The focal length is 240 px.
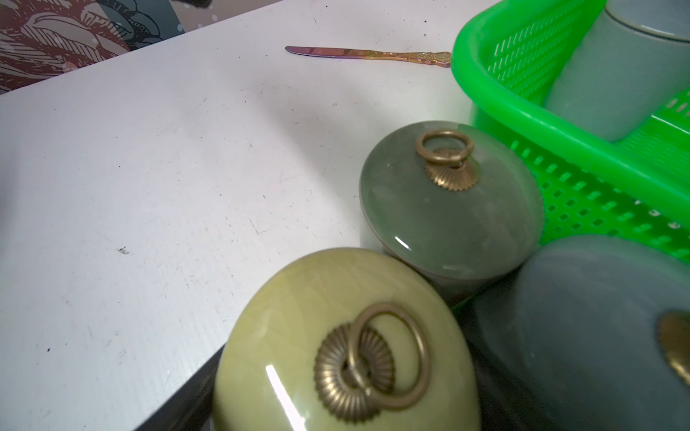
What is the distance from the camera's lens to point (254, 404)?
65 millimetres

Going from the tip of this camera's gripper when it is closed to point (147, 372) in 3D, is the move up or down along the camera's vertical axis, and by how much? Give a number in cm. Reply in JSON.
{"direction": "down", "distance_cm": 4.3}

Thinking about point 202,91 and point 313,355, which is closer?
point 313,355

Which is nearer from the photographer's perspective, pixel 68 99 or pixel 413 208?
pixel 413 208

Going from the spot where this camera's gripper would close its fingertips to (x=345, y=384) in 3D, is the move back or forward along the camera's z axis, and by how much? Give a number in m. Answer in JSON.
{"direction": "back", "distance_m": 0.033}

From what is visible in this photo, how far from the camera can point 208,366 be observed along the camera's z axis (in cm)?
7.9

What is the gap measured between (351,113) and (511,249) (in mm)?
216

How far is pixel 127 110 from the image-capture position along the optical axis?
0.280m

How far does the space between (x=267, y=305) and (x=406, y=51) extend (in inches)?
13.86

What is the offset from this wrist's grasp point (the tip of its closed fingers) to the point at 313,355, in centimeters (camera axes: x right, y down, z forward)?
(-0.9, -1.4, -2.8)

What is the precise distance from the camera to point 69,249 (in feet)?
0.641

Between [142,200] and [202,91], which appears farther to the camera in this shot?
[202,91]

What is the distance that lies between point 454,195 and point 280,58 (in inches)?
12.71

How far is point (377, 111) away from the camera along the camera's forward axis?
0.870 ft

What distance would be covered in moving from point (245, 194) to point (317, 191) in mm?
65

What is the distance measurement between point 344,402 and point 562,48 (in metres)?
0.335

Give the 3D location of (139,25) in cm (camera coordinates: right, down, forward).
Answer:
(-32.5, -27.5, 37.9)

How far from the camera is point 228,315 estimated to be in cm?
16.6

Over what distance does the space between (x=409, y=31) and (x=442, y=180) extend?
1.134 ft

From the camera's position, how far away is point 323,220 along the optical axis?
0.656ft

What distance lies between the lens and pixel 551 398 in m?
0.071

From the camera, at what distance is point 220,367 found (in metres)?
0.074

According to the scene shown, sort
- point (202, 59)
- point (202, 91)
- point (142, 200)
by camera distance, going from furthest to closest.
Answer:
point (202, 59) → point (202, 91) → point (142, 200)

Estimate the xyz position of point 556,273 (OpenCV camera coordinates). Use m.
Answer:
(0.075, 0.020, 0.085)

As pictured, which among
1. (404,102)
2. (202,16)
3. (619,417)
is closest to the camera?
(619,417)

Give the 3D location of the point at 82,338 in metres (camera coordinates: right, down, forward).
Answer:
(-0.177, 0.079, 0.162)

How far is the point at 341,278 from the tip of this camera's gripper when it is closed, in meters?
0.033
